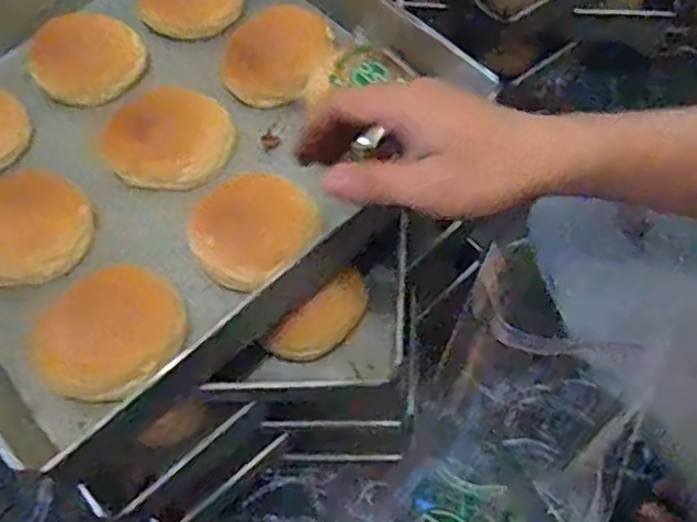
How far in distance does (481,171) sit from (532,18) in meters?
0.64

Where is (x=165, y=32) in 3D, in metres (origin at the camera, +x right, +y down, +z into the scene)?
(-0.175, -0.221, 0.658)

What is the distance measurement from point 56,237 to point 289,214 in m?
0.18

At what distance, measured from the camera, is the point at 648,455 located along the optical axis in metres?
0.45

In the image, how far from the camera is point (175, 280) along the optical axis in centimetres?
52.6

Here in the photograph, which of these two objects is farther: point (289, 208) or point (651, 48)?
point (651, 48)

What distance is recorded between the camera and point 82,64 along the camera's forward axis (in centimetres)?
63.0

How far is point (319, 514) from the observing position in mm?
743

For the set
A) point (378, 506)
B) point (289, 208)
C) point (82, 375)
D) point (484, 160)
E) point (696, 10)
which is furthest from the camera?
point (696, 10)

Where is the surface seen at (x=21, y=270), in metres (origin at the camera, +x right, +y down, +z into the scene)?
(-0.240, 0.006, 0.520)

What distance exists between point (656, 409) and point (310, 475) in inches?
16.70

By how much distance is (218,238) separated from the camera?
505 mm

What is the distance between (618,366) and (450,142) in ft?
0.71

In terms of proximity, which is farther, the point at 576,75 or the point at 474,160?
the point at 576,75

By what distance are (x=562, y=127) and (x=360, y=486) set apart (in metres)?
0.52

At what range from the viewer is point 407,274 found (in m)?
0.51

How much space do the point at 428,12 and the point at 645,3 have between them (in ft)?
0.94

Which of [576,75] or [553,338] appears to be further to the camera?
[576,75]

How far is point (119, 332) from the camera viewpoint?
492 mm

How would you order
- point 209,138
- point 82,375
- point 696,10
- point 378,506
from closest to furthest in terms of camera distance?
1. point 82,375
2. point 209,138
3. point 378,506
4. point 696,10

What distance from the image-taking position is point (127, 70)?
63.4cm

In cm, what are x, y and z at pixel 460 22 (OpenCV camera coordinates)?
(15.6, -33.1, 91.5)

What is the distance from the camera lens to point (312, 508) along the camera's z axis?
0.75 meters
